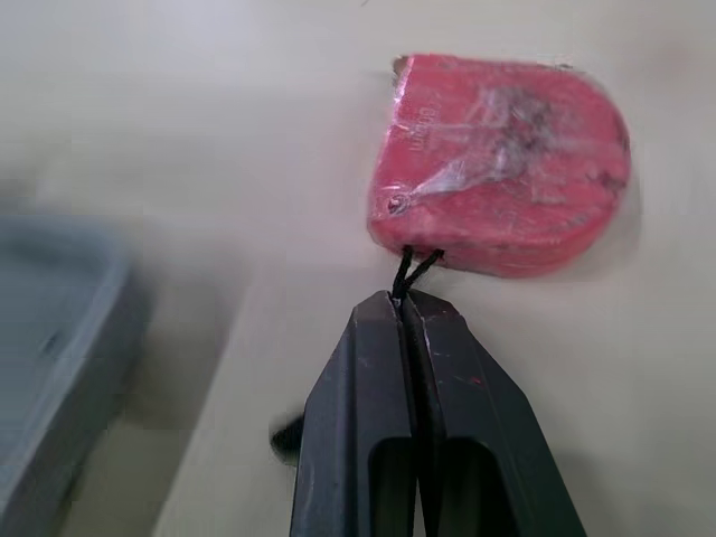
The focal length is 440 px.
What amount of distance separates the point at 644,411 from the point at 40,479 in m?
0.110

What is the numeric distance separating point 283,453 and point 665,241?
0.098m

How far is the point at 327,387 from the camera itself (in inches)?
2.63

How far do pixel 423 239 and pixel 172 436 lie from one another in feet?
0.211

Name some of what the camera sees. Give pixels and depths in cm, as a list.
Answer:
- tape measure (498, 168): 9.4 cm

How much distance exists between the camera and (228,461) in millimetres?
84

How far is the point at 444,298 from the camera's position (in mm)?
100

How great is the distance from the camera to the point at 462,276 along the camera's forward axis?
0.102m

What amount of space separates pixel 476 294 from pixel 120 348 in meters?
0.075

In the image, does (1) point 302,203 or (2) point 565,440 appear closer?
(2) point 565,440

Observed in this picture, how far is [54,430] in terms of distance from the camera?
0.075 metres

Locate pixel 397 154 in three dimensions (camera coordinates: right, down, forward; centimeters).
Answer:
(0.9, -2.6, 9.9)

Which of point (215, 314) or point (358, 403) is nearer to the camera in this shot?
point (358, 403)

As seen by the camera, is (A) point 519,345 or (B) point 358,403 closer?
(B) point 358,403

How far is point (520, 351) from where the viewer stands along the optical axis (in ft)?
0.300

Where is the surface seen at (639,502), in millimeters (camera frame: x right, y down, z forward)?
(50, 41, 77)

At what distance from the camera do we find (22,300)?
0.095 metres

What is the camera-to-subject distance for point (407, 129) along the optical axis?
0.334ft
